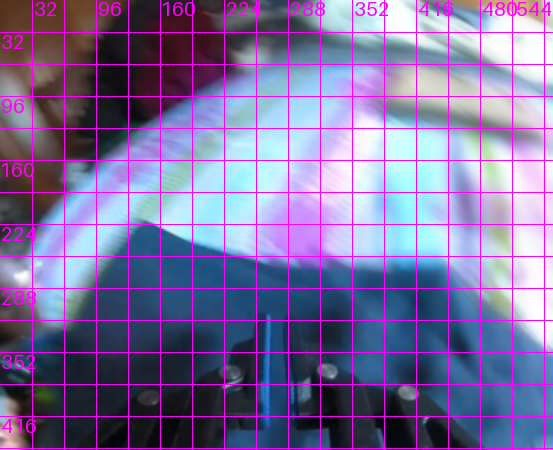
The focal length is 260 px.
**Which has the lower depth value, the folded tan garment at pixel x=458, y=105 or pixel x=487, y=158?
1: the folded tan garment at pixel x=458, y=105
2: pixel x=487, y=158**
2: pixel x=487, y=158

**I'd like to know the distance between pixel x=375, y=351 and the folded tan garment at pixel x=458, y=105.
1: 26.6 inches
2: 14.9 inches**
2: 14.9 inches

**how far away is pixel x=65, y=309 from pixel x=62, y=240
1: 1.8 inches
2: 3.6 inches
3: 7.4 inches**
3: 7.4 inches

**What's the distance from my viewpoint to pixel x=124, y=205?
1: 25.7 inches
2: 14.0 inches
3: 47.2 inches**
2: 14.0 inches

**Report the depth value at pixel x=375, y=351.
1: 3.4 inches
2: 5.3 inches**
2: 5.3 inches

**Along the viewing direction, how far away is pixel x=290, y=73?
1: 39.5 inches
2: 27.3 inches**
2: 27.3 inches

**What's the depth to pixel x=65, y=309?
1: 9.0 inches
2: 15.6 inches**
1: 9.0 inches

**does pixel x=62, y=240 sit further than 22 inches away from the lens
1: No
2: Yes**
1: No

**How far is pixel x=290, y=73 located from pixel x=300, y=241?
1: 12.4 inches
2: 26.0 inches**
2: 26.0 inches

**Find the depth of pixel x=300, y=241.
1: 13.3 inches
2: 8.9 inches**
2: 8.9 inches

